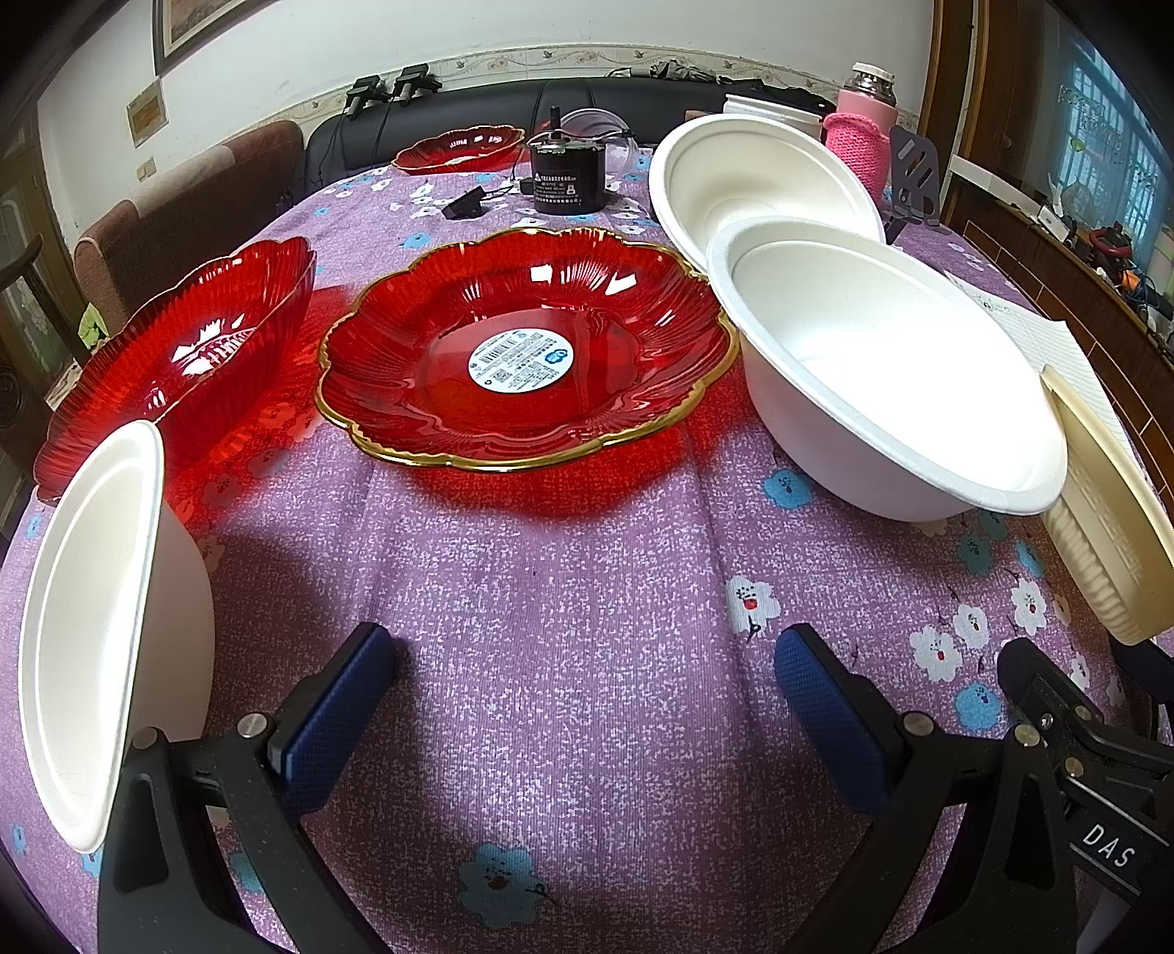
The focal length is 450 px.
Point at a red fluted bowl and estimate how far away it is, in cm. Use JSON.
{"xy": [254, 296], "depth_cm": 20.2}
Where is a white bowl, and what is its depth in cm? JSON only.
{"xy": [878, 376], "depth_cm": 16.7}
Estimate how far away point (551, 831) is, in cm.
8.2
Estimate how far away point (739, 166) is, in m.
0.207
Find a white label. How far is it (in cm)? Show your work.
Position in the image: (523, 359)
Edge pixels: (468, 371), (572, 350)
Size in the image = √((572 − 468)² + (371 − 350)²) = 106 px
Physical size ≈ 4.3 cm
Depth = focal length × physical size / size in the image = 450 × 4.3 / 106 = 18.3 cm
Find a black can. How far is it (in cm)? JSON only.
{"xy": [564, 166], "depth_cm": 26.3}
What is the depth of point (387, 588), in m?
0.119
